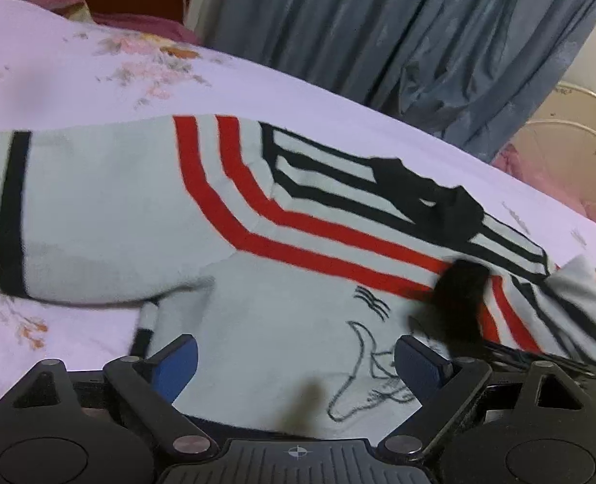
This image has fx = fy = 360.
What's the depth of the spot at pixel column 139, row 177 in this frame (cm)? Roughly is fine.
The camera sees the spot at pixel column 139, row 177 at a depth of 24 centimetres.

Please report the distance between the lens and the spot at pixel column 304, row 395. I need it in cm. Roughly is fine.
From where the picture was taken, the spot at pixel column 304, row 395 is about 18 centimetres away.

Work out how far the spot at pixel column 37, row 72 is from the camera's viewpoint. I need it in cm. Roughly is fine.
The spot at pixel column 37, row 72 is at a depth of 28 centimetres.

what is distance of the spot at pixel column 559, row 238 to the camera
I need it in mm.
The spot at pixel column 559, row 238 has a depth from the camera of 478 millimetres.

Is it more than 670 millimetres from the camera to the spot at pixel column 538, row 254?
no

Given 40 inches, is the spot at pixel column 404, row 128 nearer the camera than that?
yes

